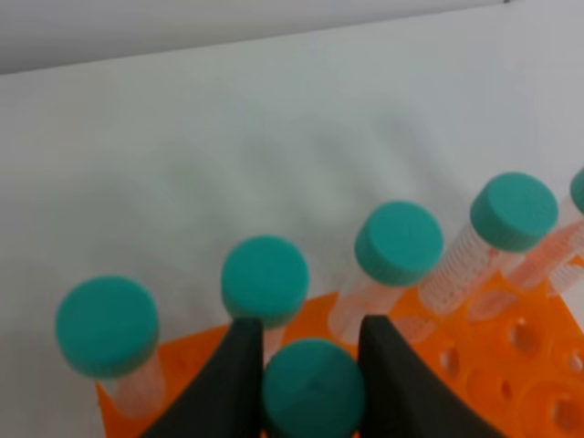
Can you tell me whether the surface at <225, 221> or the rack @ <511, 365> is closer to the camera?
rack @ <511, 365>
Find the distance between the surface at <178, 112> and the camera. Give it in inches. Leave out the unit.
9.6
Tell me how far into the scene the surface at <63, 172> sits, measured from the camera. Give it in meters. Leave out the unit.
0.215
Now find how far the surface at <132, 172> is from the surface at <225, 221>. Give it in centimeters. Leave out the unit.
4.3
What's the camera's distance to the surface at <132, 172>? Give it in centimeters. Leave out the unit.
22.1
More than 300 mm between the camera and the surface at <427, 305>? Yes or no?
No.
